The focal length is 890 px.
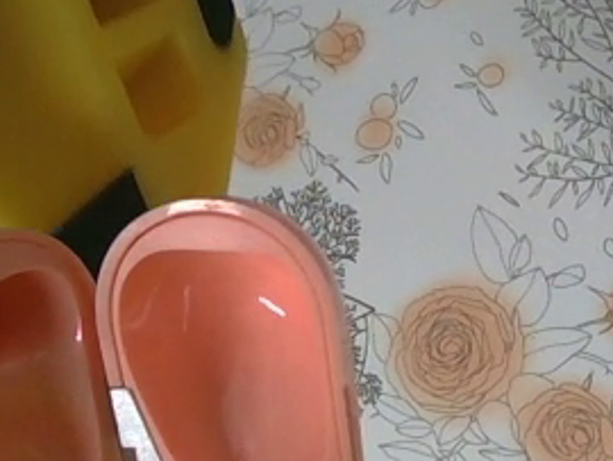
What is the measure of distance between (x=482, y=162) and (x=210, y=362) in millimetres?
207

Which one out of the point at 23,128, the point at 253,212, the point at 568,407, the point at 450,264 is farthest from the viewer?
the point at 450,264

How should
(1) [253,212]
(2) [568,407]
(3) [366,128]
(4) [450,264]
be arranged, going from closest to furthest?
(1) [253,212] → (2) [568,407] → (4) [450,264] → (3) [366,128]

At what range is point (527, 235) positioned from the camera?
0.26 meters

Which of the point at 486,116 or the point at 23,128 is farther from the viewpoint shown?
the point at 486,116

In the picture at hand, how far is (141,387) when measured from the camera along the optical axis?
0.08 meters

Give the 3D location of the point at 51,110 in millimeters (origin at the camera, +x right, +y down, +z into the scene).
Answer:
(-27, -13, 96)

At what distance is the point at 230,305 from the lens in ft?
0.26

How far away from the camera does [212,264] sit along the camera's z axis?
78 mm

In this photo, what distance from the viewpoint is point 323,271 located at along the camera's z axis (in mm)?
75

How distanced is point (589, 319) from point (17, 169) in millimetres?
189

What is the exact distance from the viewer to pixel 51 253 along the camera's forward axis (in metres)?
0.08

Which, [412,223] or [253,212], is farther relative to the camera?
[412,223]

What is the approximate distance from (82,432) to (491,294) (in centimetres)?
19.3

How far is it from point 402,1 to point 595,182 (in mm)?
96

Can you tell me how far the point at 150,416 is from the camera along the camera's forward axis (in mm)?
84

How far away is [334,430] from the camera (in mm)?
76

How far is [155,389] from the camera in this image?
0.08m

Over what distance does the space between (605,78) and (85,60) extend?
20.9cm

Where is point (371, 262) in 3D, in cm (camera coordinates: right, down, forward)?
(2.1, 1.0, 28.3)

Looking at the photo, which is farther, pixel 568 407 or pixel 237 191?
pixel 237 191

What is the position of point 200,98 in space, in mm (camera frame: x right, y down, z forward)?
(-12, -16, 107)
